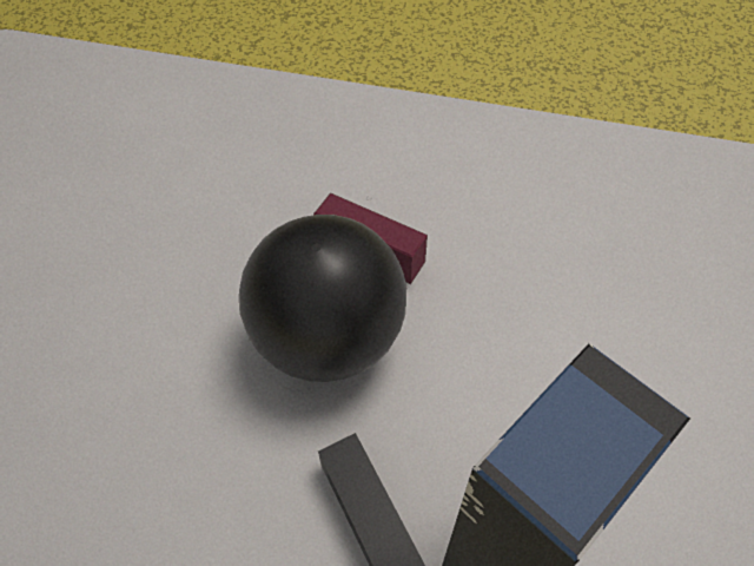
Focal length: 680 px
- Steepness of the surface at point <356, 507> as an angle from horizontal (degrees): 0°
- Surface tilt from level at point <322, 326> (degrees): 50°
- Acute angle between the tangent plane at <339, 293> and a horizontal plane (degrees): 35°
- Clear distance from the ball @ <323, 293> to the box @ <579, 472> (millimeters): 66 millimeters
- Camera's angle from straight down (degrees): 34°
